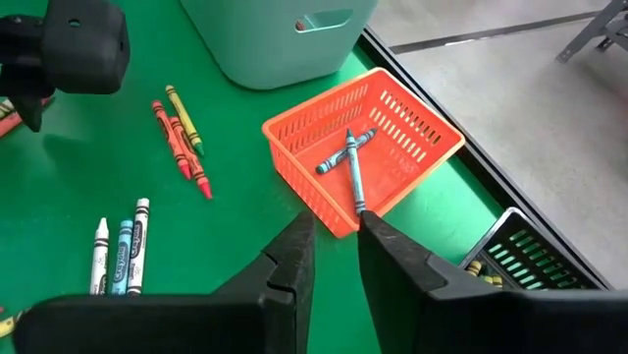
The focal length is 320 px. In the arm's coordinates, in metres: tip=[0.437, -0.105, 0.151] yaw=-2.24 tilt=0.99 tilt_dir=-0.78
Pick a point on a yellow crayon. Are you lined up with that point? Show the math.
Yellow crayon: pixel (183, 117)
Going straight down, the gripper lands at: (292, 320)
Gap right in the image ~ -0.112 m
Gap up in the image ~ 0.169 m
Image right, in the arm's axes = (cos(yaw), sin(yaw)) = (cos(-2.24), sin(-2.24)) = (-0.620, -0.784)
Image up, in the arm's axes = (-sin(yaw), cos(yaw)) = (0.784, -0.620)
Move = gap right * image right + gap up * image up = -0.112 * (-0.620, -0.784) + 0.169 * (0.784, -0.620) = (0.202, -0.017) m
Goal = tip + move = (0.437, -0.105) + (0.202, -0.017) = (0.639, -0.122) m
Length of the move = sqrt(0.202**2 + (-0.017)**2) = 0.203 m
Lined up (within 0.02 m)? 0.203 >= 0.02, so no
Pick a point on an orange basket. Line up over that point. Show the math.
Orange basket: pixel (415, 142)
Going straight down, the gripper lands at: (292, 320)
Gap right in the image ~ 0.116 m
Gap up in the image ~ 0.168 m
Image right, in the arm's axes = (cos(yaw), sin(yaw)) = (cos(-2.24), sin(-2.24)) = (-0.620, -0.784)
Image up, in the arm's axes = (-sin(yaw), cos(yaw)) = (0.784, -0.620)
Move = gap right * image right + gap up * image up = 0.116 * (-0.620, -0.784) + 0.168 * (0.784, -0.620) = (0.060, -0.195) m
Goal = tip + move = (0.437, -0.105) + (0.060, -0.195) = (0.497, -0.300) m
Length of the move = sqrt(0.060**2 + (-0.195)**2) = 0.204 m
Lined up before moving (within 0.02 m)? 0.204 >= 0.02, so no
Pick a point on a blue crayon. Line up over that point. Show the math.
Blue crayon: pixel (121, 274)
Going straight down, the gripper lands at: (292, 320)
Gap right in the image ~ -0.121 m
Gap up in the image ~ 0.022 m
Image right, in the arm's axes = (cos(yaw), sin(yaw)) = (cos(-2.24), sin(-2.24)) = (-0.620, -0.784)
Image up, in the arm's axes = (-sin(yaw), cos(yaw)) = (0.784, -0.620)
Move = gap right * image right + gap up * image up = -0.121 * (-0.620, -0.784) + 0.022 * (0.784, -0.620) = (0.092, 0.081) m
Goal = tip + move = (0.437, -0.105) + (0.092, 0.081) = (0.529, -0.024) m
Length of the move = sqrt(0.092**2 + 0.081**2) = 0.123 m
Lined up before moving (within 0.02 m)? 0.123 >= 0.02, so no
